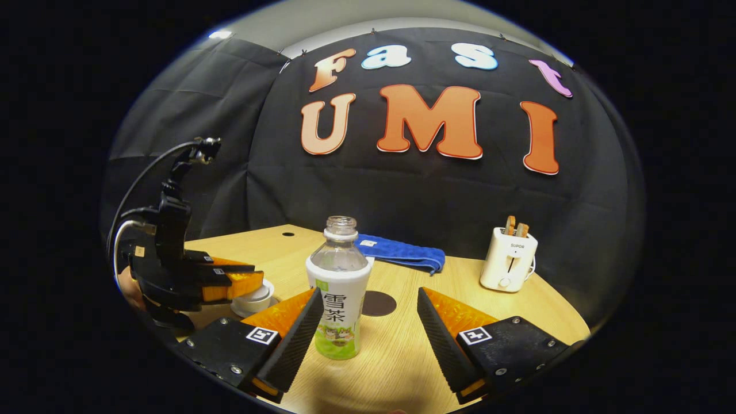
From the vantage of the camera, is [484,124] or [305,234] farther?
[305,234]

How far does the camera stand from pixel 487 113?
1.162 ft

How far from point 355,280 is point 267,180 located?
779 millimetres

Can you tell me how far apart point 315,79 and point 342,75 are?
15.5cm

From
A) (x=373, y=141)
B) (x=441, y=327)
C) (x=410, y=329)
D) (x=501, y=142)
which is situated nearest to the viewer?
(x=441, y=327)

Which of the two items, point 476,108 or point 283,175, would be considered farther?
point 283,175

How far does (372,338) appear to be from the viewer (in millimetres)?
193

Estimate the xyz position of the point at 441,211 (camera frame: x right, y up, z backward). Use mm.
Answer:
(202, 1, -480)

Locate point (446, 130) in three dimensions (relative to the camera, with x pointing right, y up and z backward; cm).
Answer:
(21.0, 24.9, -41.6)

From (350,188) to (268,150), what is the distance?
0.473 m

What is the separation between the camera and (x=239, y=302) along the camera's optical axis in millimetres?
164

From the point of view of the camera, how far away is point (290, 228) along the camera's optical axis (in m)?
0.715

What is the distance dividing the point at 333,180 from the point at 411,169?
27.7cm

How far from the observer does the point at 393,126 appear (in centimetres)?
48.0

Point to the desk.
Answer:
[397, 356]

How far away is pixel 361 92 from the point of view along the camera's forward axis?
1.677 ft

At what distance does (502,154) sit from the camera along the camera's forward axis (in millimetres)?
364

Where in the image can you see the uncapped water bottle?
(339, 287)

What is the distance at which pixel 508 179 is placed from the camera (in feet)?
1.220
